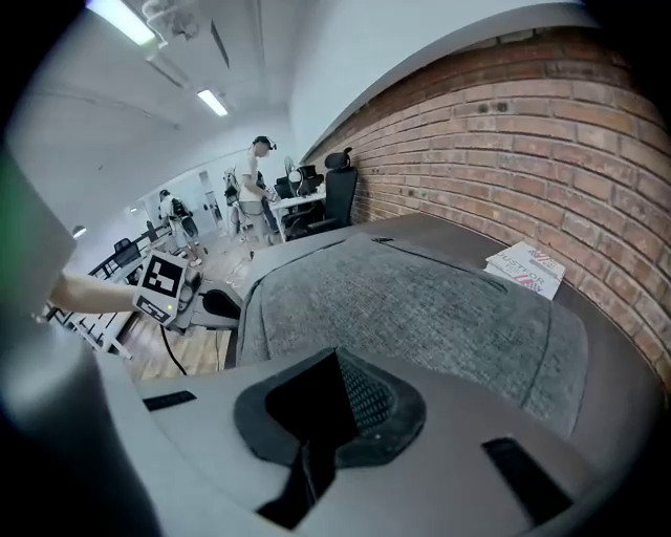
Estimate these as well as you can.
Which is farther away in this picture, the spot at pixel (433, 186) or the spot at pixel (226, 338)? -> The spot at pixel (226, 338).
Please tell me the depth of the spot at pixel (193, 257) as seen from the camera. Answer in inches. -> 107.3 inches.
Depth to the office chair at (338, 194), please. Answer in inches. -> 51.7 inches.
